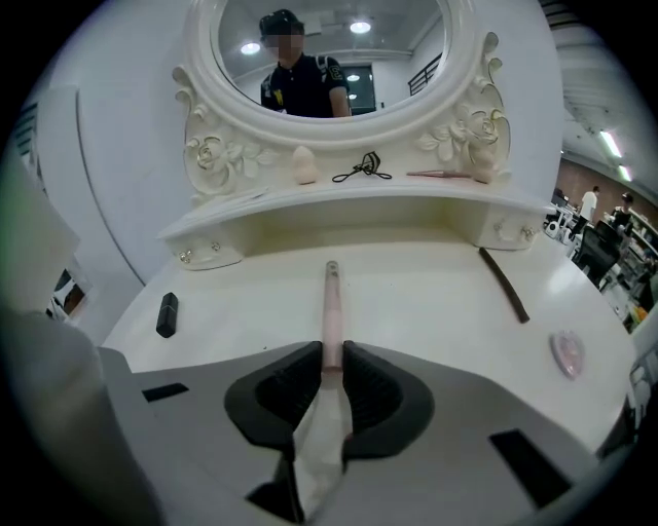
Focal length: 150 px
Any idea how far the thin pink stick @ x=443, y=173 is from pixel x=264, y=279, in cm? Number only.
32.5
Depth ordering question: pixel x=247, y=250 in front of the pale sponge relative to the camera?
no
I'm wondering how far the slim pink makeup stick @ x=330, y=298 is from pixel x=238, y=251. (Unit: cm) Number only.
19.0
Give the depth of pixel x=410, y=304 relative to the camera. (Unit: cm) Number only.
14.7
